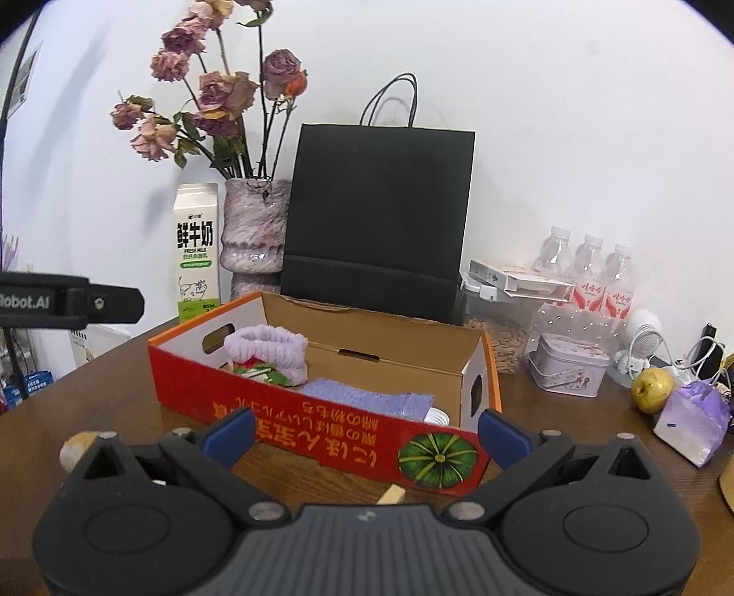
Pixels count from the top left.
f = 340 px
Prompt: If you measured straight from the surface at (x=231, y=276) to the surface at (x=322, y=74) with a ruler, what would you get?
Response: 0.404m

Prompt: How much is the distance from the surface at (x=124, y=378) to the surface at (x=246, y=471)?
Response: 0.230m

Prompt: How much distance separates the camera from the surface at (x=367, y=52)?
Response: 0.447m

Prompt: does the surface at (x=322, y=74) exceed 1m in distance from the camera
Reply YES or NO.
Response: NO

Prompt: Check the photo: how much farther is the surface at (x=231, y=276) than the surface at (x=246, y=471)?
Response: 0.320m

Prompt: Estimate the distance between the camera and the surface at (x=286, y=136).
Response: 0.531m

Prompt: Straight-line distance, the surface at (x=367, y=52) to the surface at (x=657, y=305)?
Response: 0.691m

